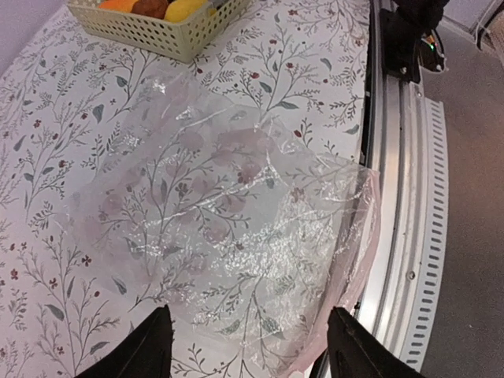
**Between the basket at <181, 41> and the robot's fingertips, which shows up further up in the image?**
the basket at <181, 41>

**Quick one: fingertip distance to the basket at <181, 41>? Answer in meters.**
0.338

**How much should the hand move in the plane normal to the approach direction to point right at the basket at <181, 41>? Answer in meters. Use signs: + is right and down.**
-0.091, -0.125

